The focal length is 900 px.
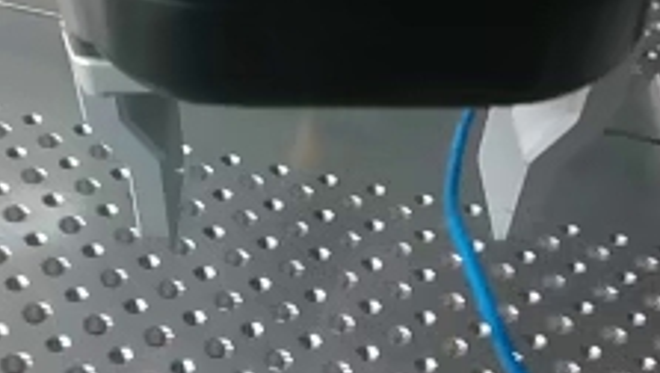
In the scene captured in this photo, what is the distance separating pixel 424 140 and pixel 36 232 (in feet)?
0.554

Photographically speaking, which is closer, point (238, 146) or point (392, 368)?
point (392, 368)

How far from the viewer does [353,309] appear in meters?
0.317

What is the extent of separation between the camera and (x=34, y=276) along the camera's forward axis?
0.974 ft

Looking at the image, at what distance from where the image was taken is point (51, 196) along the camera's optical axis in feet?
1.064

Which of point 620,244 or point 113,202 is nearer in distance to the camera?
point 113,202

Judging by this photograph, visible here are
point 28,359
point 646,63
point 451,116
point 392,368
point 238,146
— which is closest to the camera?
point 28,359

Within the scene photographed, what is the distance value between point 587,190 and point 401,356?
132 mm

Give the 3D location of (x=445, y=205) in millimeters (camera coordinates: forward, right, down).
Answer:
(360, 46, 8)

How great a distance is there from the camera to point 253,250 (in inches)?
12.85

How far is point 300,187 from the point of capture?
35.6 cm

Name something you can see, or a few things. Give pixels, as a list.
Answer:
- blue cable [504, 356]

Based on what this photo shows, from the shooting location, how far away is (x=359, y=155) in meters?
0.375

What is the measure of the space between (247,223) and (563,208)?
0.439 ft

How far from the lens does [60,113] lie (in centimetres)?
35.5

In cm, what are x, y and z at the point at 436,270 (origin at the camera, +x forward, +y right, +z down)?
(33.8, 3.9, 3.1)

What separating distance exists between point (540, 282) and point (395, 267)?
56mm

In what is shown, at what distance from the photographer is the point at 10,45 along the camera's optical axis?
14.87 inches
